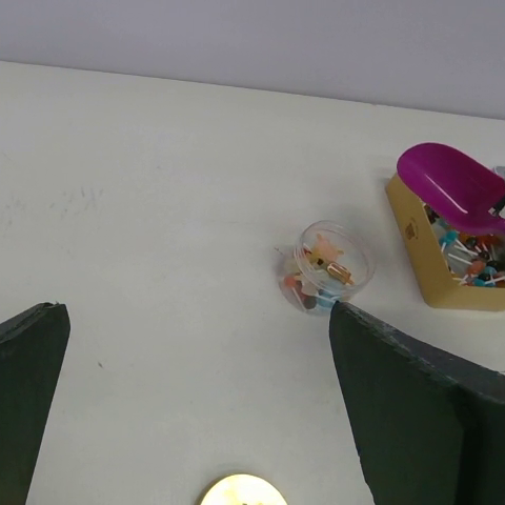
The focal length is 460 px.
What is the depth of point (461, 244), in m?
0.578
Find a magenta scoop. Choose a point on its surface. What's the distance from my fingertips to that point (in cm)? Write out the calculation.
Where the fingertips would meet: at (196, 313), depth ≈ 14.9 cm
Magenta scoop: at (444, 176), depth ≈ 43.4 cm
Ahead = object depth - fingertip depth = 43.4 - 14.9 = 28.5 cm
Right of the fingertips ≈ 23.4 cm
Down from the fingertips ≈ -9.5 cm
Distance = √(ahead² + right² + down²) = √(28.5² + 23.4² + (-9.5)²) = 38.1 cm
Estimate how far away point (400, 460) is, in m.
0.096
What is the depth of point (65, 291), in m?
0.453
